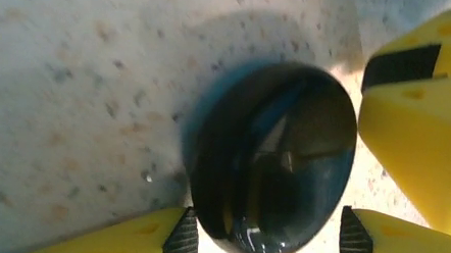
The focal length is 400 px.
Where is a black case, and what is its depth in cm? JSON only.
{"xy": [273, 168], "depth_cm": 8.7}
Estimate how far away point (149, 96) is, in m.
0.081
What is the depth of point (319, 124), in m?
0.095
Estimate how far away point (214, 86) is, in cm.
9.3
